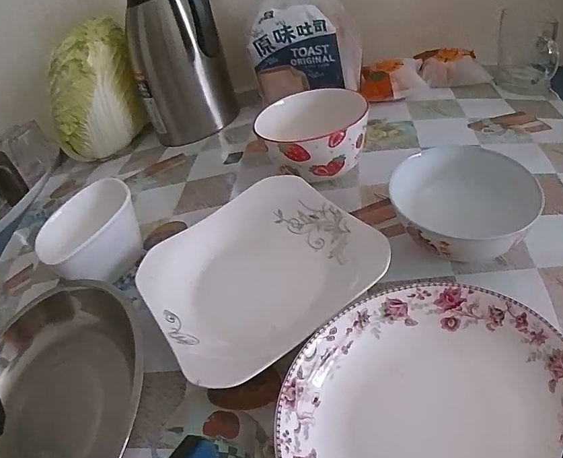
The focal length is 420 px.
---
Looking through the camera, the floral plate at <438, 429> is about 8 inches away.
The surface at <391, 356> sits 9 inches from the camera.
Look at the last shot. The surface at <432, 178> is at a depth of 13 inches.
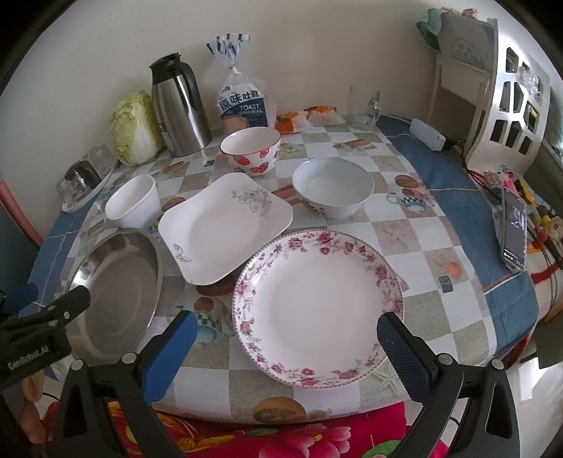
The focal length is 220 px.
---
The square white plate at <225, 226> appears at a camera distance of 12 inches.
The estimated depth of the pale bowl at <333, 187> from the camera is 13 inches.
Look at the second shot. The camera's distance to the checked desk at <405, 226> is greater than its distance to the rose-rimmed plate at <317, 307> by 3 inches.
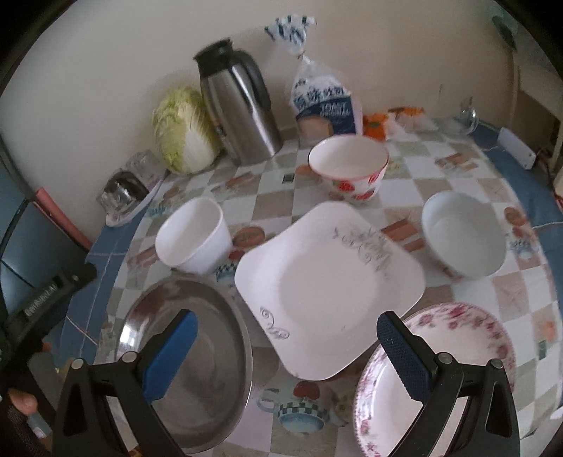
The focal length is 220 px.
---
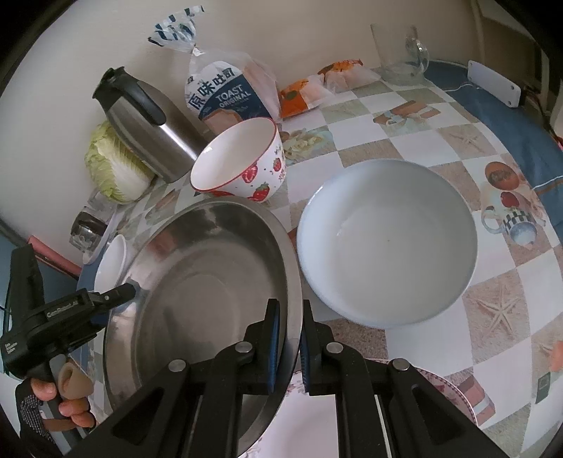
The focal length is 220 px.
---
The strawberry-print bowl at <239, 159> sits 10 inches from the camera.
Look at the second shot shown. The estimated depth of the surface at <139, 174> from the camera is 19 inches.
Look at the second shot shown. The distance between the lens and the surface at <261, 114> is 18 inches.
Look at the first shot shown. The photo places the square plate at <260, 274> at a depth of 13 inches.
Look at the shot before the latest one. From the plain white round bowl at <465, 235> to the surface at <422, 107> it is 17 inches.
